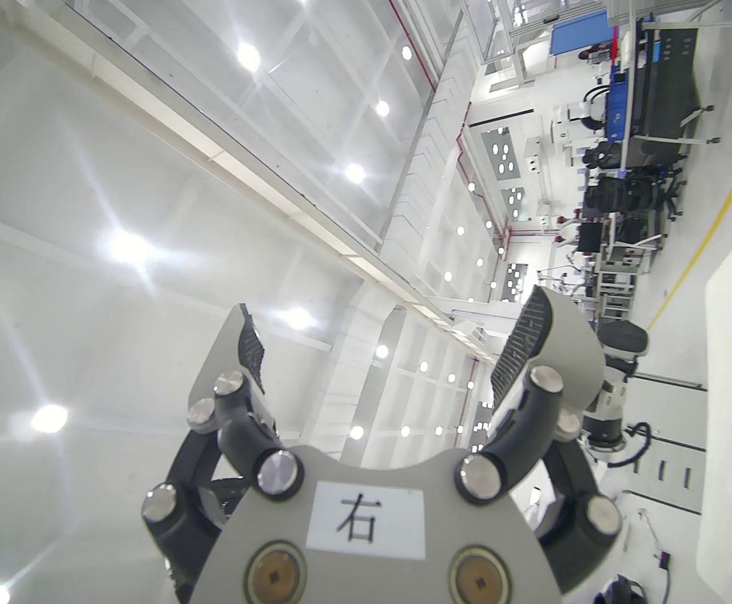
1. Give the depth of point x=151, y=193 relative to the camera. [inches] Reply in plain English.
In camera coordinates, point x=151, y=193 has a depth of 116 inches.
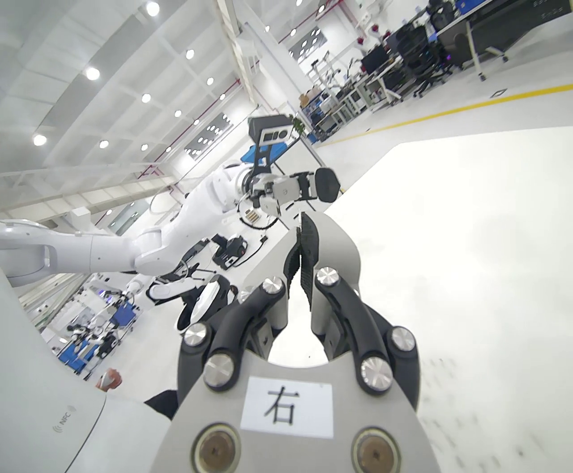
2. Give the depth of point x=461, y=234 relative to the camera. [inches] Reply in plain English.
In camera coordinates, point x=461, y=234 has a depth of 11 inches.
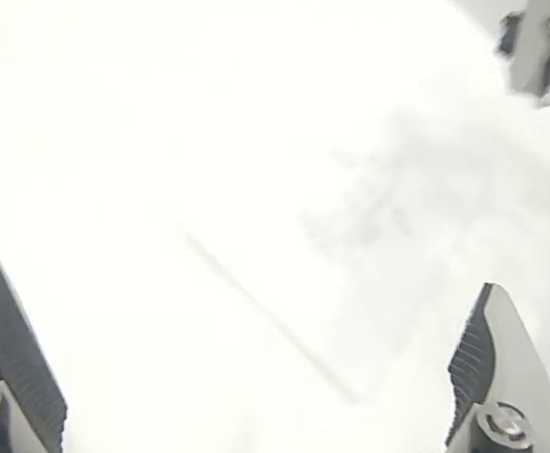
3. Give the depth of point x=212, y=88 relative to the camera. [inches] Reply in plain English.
In camera coordinates, point x=212, y=88 has a depth of 15 inches.
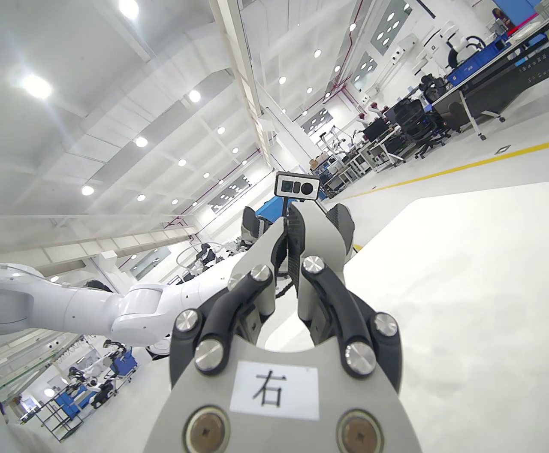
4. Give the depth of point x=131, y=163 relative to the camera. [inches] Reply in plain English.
In camera coordinates, point x=131, y=163 has a depth of 167 inches.
